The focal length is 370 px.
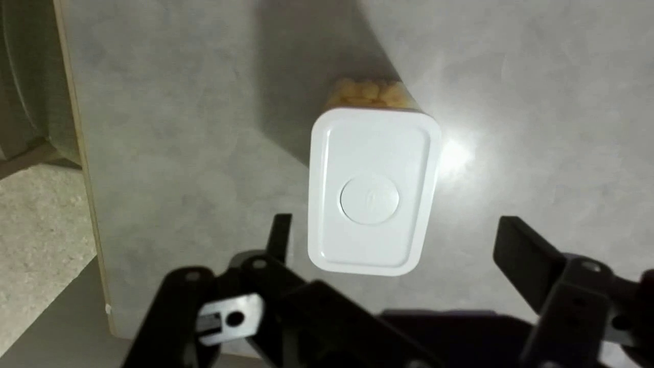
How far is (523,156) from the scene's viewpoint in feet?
1.53

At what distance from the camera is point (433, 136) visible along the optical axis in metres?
0.29

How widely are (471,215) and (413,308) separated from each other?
18.6 centimetres

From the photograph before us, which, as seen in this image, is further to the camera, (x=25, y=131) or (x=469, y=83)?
(x=25, y=131)

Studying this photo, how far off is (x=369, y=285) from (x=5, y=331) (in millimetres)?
2266

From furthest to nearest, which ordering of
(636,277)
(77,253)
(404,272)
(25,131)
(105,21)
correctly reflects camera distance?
(77,253) > (25,131) > (636,277) > (105,21) > (404,272)

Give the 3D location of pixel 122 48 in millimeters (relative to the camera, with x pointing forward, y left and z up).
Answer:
(437, 240, 160)

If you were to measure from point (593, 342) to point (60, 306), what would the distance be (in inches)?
40.90

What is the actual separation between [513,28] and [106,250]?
63.2 centimetres

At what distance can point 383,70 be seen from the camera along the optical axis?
1.408ft

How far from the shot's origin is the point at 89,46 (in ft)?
1.44

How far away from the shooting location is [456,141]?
46.2cm

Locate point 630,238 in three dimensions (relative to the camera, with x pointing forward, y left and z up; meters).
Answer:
(0.512, -0.412, -0.072)

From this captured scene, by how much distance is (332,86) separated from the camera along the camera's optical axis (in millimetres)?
440

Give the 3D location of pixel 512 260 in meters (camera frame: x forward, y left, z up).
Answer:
(0.147, -0.072, -0.029)

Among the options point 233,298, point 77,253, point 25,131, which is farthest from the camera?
point 77,253

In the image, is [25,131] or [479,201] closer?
[479,201]

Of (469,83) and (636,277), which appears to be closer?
(469,83)

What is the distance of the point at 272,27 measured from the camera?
16.35 inches

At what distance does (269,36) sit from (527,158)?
34.4 centimetres

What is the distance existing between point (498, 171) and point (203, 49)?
1.275 feet

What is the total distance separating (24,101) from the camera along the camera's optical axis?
78.4cm

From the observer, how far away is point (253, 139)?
480mm
